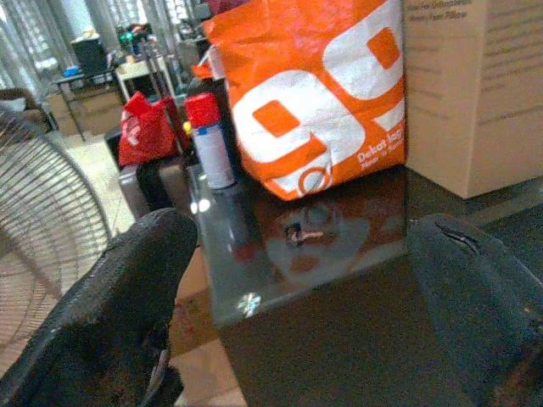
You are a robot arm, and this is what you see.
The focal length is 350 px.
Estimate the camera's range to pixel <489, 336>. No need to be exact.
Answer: Pixel <489, 336> sits about 65 mm away.
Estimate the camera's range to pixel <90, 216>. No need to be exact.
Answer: Pixel <90, 216> sits about 456 mm away.
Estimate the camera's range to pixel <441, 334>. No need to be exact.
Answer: Pixel <441, 334> sits about 83 mm away.
